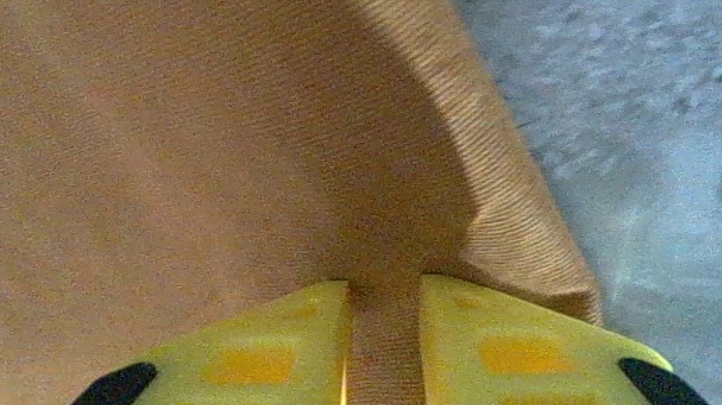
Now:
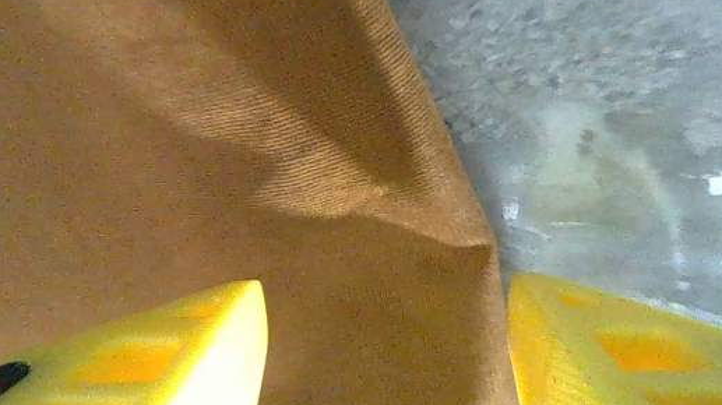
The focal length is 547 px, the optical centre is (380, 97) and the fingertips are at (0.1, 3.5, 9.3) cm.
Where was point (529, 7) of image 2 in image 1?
[649, 7]
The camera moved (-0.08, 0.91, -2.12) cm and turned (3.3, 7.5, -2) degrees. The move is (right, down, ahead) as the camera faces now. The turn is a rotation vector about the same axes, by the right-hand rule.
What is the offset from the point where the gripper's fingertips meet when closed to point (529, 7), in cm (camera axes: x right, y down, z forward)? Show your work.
Match in image 1: (649, 7)
Lens distortion: small
Corrected for the turn = (649, 7) rotated by (-3.3, -7.5, 2) degrees = (566, 51)
Shift in y = 51 - 7 = 44 px
Pixels from centre = 51 - 97 = -46 px
Depth = (focal length · move down - pixels from centre · move ahead) / shift = (547 · 0.91 - (-46) · (-2.12)) / 44 = (497.77 - 97.52) / 44 = 400.25 / 44 = 9.1 cm
Right of the camera = (x - centre x) · depth / focal length = (529 - 380) · 9.1 / 547 = 2.5 cm
Down from the camera = (y - centre y) · depth / focal length = (7 - 97) · 9.1 / 547 = -1.5 cm
From the fingertips = (right, down, depth) - fingertips = (2.5, -1.5, 9.1) - (0.1, 3.5, 9.3) = (2.4, -5.0, -0.2) cm
Between the fingers? no
